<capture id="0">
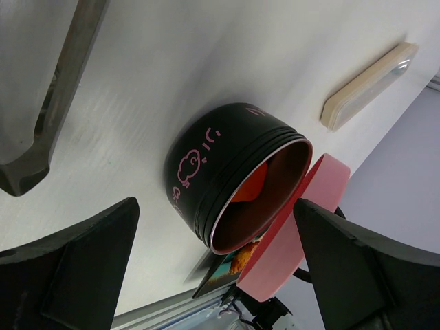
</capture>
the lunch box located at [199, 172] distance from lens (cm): 18.5
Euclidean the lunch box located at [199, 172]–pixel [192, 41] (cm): 8.4
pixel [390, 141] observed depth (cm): 84.7
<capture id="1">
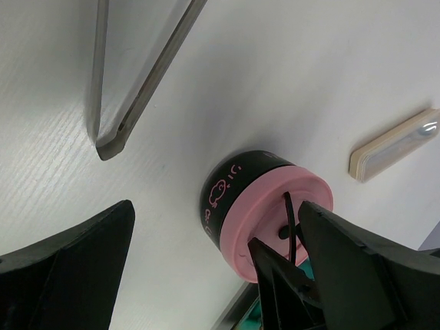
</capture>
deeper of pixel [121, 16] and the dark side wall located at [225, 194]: dark side wall located at [225, 194]
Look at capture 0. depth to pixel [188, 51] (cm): 16.7
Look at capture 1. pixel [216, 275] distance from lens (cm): 38.1
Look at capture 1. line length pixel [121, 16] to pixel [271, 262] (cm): 21.1
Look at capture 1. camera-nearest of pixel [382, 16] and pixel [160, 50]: pixel [160, 50]
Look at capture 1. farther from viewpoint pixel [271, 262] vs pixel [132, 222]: pixel [271, 262]
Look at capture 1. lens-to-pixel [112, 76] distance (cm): 22.1
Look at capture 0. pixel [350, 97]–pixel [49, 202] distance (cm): 34.5
